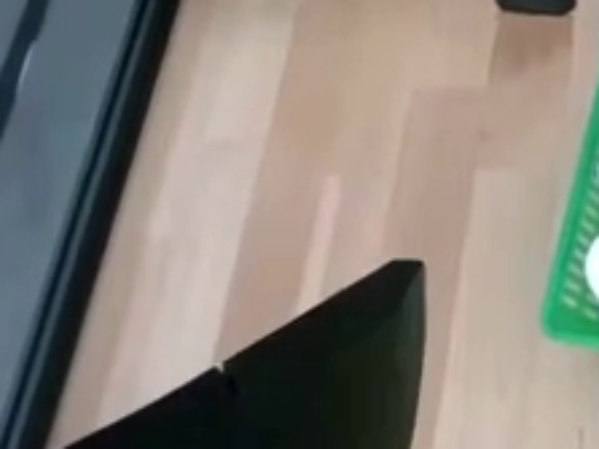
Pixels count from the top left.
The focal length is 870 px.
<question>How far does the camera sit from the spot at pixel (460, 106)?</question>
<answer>~48.9 centimeters</answer>
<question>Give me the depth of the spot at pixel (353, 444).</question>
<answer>~8.3 centimeters</answer>
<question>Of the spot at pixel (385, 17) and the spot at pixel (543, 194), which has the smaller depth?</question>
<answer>the spot at pixel (543, 194)</answer>
